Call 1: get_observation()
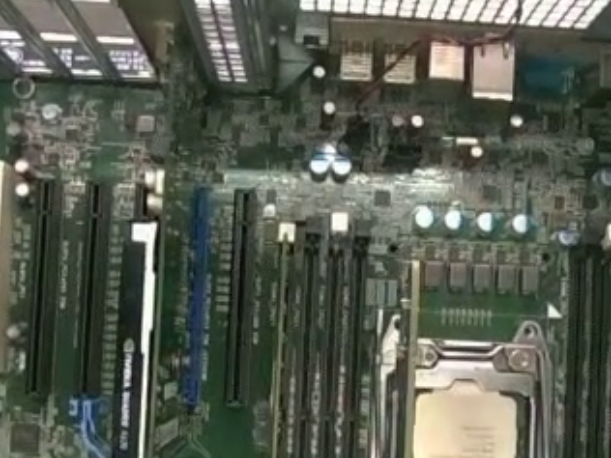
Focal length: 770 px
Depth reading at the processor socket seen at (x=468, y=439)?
It's 12.1 inches away.
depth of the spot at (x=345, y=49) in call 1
12.8 inches.
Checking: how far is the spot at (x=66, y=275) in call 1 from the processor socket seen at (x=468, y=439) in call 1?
Around 7.2 inches, point to point.
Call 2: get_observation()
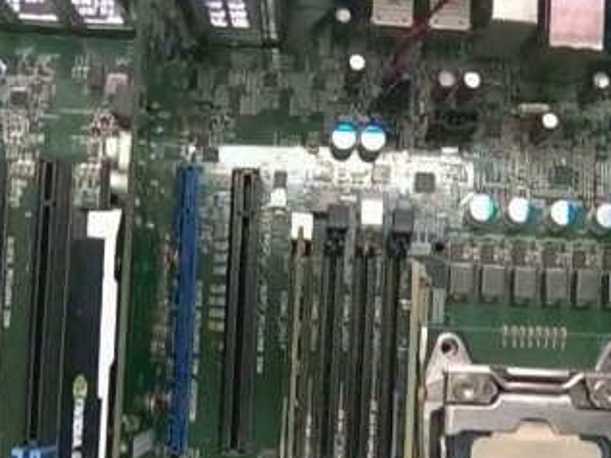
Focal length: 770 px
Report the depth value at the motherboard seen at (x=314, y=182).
It's about 10.0 inches away.
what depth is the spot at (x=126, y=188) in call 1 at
Roughly 13.1 inches.
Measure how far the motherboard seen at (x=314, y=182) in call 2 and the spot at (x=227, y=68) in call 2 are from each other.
Roughly 1.9 inches.
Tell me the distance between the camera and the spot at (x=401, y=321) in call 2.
About 9.6 inches from the camera.
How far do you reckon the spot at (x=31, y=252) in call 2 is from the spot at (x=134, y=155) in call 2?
I get 3.4 inches.
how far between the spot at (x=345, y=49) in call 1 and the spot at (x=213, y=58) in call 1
About 2.2 inches apart.
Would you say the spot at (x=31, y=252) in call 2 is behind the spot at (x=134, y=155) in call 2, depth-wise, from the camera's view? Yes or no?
Yes
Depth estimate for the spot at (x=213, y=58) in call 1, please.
I'd estimate 11.9 inches.
